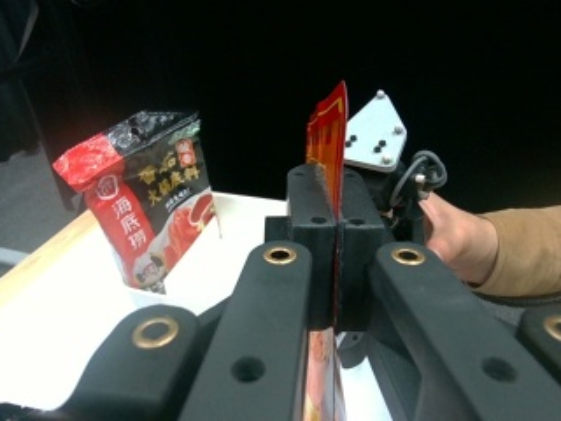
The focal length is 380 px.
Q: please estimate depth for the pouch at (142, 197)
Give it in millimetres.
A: 398 millimetres
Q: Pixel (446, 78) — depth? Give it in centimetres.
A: 73.5 centimetres
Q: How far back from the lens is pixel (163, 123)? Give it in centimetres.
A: 39.1 centimetres
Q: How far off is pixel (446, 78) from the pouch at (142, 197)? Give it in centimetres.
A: 62.7 centimetres
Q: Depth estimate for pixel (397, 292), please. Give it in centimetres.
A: 6.7 centimetres
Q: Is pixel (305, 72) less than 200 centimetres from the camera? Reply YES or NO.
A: YES
